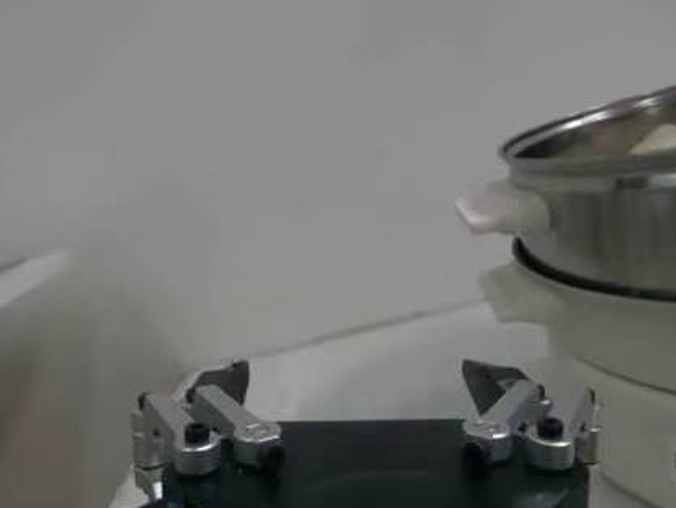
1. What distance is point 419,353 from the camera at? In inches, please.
23.6 inches
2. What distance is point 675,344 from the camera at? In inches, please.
10.5 inches
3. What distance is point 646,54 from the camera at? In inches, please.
23.8 inches
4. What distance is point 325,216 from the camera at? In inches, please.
26.0 inches
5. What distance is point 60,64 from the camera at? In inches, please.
24.3 inches
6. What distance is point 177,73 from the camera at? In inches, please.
24.4 inches
